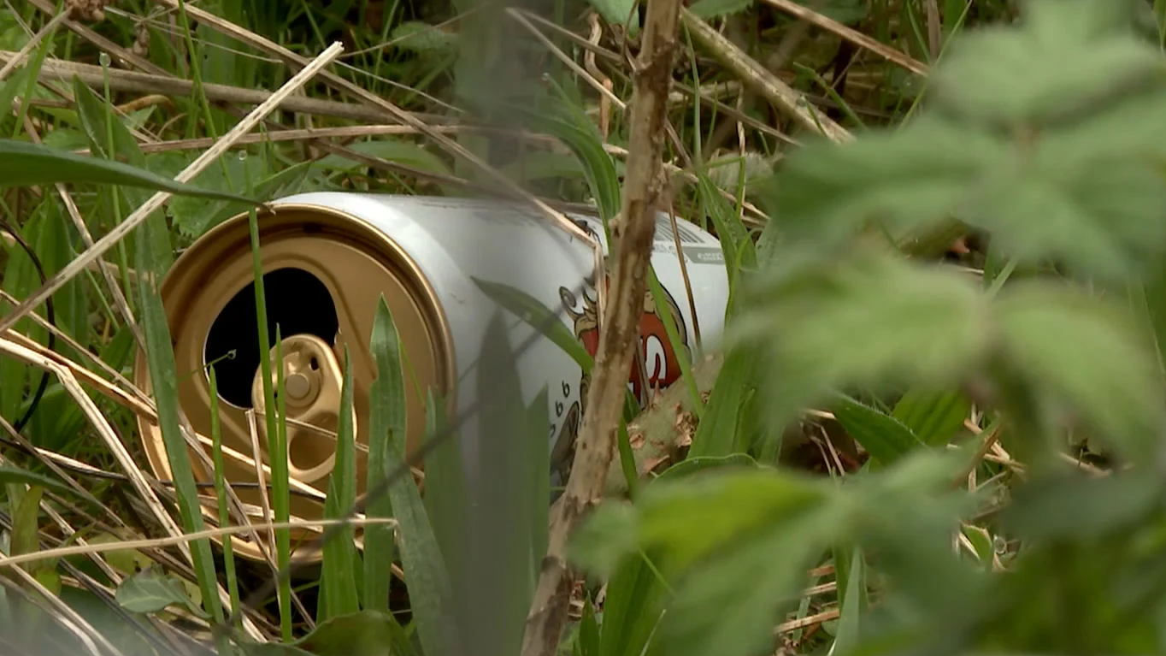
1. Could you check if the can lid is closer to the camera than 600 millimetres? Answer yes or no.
yes
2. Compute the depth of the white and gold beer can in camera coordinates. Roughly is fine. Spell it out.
four hundred twenty-five millimetres
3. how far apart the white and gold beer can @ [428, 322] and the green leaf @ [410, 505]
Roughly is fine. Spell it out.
fifty-nine millimetres
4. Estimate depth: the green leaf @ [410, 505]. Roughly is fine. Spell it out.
three hundred seventy-three millimetres
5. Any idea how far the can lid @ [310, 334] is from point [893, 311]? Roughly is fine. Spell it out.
two hundred forty-eight millimetres
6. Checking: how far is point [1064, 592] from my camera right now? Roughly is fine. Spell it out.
two hundred nineteen millimetres
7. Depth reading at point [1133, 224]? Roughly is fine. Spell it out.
two hundred twelve millimetres
